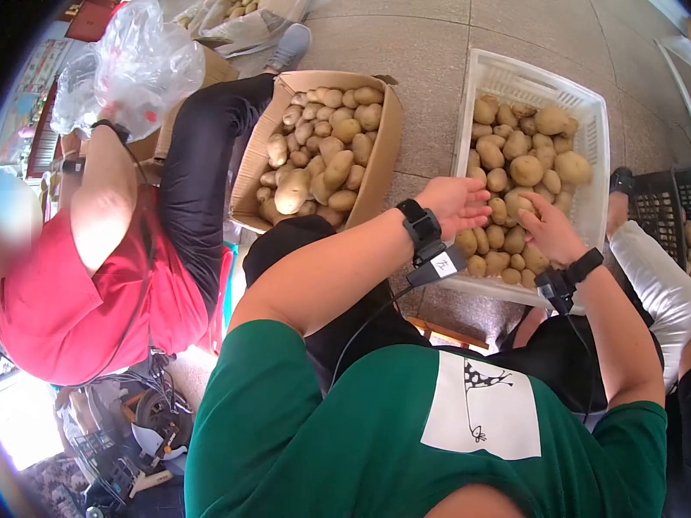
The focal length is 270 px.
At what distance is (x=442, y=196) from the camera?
0.281m

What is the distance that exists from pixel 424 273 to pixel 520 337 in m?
0.430

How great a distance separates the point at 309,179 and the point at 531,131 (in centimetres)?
53.5

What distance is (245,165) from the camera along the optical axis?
23.19 inches

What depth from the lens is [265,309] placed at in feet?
0.867

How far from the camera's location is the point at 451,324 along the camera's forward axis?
0.663 metres

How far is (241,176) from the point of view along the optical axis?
23.43 inches

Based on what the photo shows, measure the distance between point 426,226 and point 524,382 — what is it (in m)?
0.216

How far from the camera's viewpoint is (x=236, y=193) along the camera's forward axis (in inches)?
23.62

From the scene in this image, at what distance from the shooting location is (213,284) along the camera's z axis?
0.519 meters

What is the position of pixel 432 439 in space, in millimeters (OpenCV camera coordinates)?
(71, 155, 180)

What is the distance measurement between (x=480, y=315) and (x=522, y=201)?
1.316 ft

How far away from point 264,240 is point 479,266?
366 mm

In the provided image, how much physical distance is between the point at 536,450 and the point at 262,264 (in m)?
0.391

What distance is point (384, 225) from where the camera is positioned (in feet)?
0.933

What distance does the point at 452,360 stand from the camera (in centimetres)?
26.5

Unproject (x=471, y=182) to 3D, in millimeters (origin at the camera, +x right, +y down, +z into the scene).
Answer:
(159, -100, 303)

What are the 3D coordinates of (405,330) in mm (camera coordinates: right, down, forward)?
(97, 117, 415)
